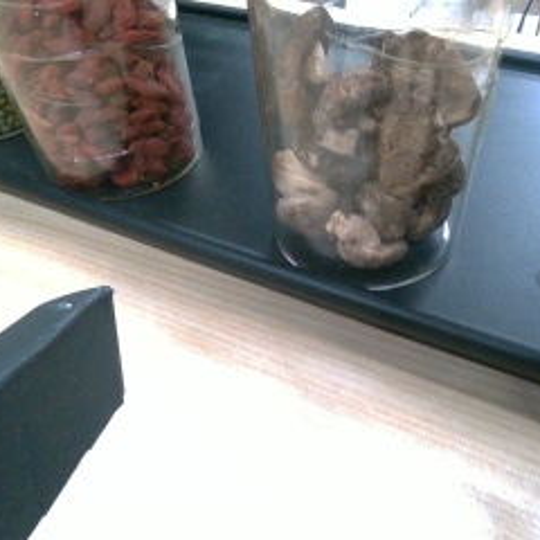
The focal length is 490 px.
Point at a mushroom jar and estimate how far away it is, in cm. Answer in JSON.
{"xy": [374, 70], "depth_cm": 11.6}
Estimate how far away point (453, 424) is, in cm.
13.2
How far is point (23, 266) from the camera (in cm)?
17.7
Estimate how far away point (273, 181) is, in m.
0.155
